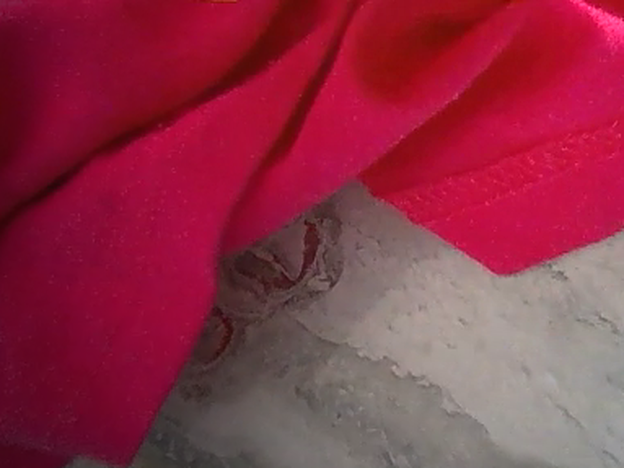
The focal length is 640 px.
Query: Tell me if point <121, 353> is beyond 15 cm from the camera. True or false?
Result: false
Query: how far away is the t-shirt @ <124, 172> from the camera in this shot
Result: 10.6 cm
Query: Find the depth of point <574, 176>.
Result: 9.8 cm
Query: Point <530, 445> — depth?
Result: 10.7 cm
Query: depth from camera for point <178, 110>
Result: 10.4 cm
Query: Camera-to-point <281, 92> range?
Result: 9.7 cm
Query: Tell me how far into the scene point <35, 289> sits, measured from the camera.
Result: 11.6 cm
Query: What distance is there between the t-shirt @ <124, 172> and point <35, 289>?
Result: 2.8 cm
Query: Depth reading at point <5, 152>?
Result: 11.3 cm
